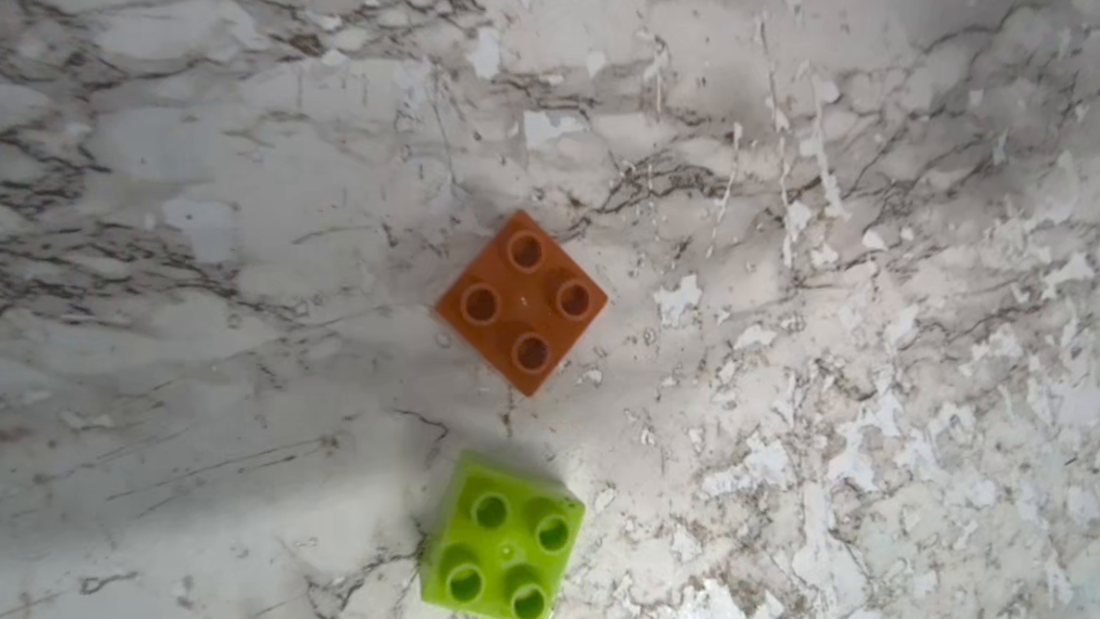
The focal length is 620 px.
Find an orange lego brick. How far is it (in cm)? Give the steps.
Pixel: (525, 302)
Edges: (478, 352), (568, 256)
Apparent size = √((568 - 478)² + (352 - 256)²) = 132 px
Actual size ≈ 3.1 cm
Depth = focal length × actual size / apparent size = 620 × 3.1 / 132 = 14.6 cm
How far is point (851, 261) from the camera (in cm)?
19.8
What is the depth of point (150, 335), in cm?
14.6
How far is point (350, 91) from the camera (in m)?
0.158
